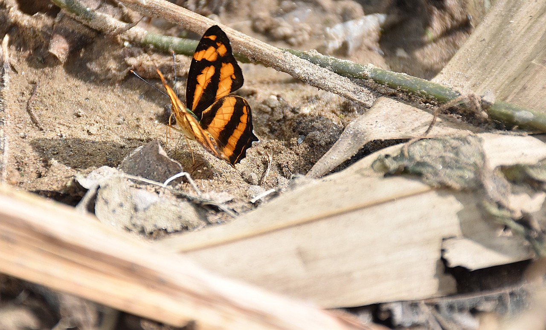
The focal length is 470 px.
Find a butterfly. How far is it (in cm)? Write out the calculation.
Location: (214, 101)
Edges: (205, 31), (232, 166)
Size in the image = sqrt((232 - 205)^2 + (166 - 31)^2) = 138 px
Physical size ≈ 3.9 cm
Depth = focal length * physical size / size in the image = 470 * 3.9 / 138 = 13.3 cm
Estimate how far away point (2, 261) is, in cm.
7.3
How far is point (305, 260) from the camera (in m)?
0.09
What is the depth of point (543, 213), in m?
0.09
